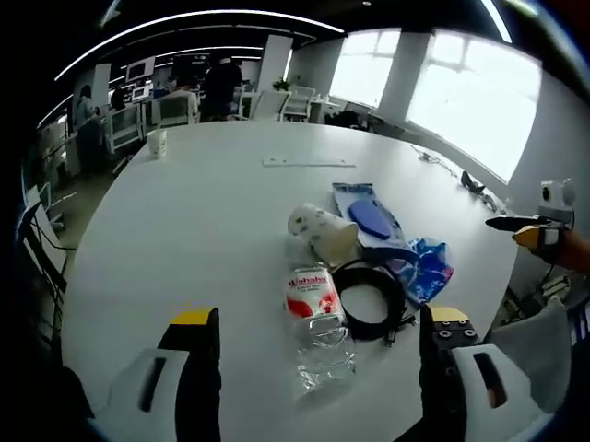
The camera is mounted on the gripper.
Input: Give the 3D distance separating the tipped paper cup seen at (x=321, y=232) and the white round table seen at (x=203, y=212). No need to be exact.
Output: I'd say 8 inches.
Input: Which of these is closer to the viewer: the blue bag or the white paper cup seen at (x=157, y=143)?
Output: It looks like the blue bag is nearer.
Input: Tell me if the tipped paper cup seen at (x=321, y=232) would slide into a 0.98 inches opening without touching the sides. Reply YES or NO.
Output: NO
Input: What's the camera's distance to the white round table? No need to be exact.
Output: Roughly 12 inches from the viewpoint.
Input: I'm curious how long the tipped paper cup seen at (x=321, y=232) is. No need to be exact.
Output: Roughly 4 inches at its longest.
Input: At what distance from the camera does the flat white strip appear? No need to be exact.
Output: Maybe 21 inches.
